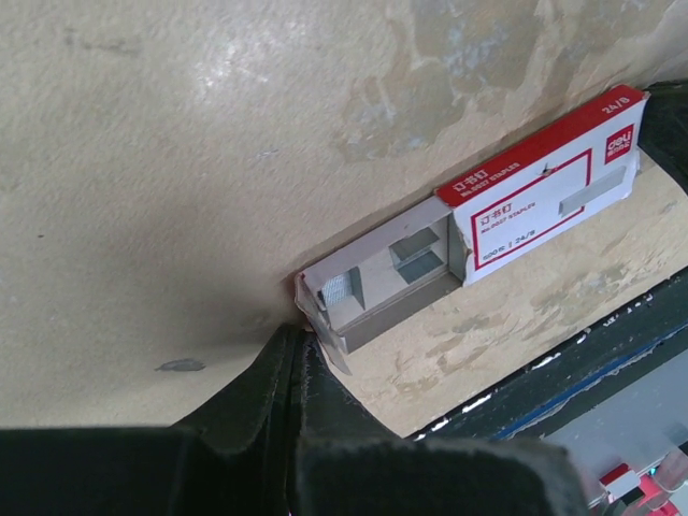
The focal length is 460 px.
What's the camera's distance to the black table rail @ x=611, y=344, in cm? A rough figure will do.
~29 cm
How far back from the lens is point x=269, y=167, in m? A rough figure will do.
~0.11 m
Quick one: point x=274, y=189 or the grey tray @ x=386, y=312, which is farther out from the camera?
the grey tray @ x=386, y=312
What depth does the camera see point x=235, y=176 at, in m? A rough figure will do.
~0.11 m
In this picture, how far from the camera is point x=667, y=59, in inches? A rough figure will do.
~6 in
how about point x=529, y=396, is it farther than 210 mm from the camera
yes
